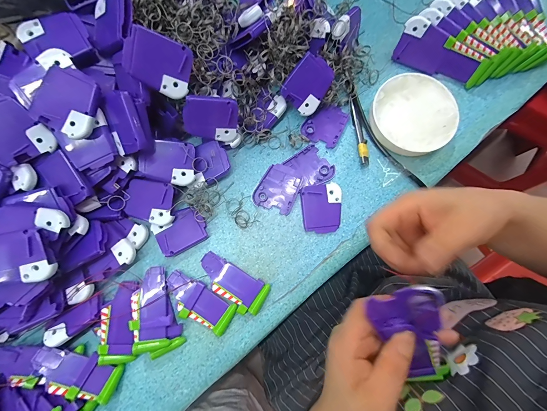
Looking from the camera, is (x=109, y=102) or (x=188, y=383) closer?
(x=109, y=102)

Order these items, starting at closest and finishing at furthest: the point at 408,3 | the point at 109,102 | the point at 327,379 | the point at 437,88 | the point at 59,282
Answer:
the point at 327,379 → the point at 109,102 → the point at 59,282 → the point at 437,88 → the point at 408,3

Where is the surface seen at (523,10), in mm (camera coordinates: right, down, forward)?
(336, -262, 336)

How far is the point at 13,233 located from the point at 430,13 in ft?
1.781

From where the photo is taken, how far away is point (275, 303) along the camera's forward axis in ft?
1.019

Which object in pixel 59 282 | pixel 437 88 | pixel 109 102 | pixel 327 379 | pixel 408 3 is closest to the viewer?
pixel 327 379

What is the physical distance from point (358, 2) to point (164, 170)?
0.377 m

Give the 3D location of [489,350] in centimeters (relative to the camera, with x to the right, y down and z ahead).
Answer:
(18.1, 12.2, 21.3)

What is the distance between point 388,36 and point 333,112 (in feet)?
0.486

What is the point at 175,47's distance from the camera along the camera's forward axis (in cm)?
25.2

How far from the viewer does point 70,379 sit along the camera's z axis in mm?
276

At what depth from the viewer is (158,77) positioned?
0.255 m

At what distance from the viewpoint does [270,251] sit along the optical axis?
0.320 metres

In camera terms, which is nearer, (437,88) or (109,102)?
(109,102)

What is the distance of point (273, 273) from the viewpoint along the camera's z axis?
316 millimetres

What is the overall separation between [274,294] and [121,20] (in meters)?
0.333

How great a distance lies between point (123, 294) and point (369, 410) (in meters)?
0.274

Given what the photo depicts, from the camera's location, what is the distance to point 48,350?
27.9 cm

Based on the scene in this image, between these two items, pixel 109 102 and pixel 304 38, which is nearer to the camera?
pixel 109 102

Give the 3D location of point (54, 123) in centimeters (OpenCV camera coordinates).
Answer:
(-21.3, -7.9, 24.3)

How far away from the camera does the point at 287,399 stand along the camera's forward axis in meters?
0.347

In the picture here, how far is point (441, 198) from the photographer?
0.212 m

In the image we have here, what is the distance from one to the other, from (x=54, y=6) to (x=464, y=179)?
3.779 feet
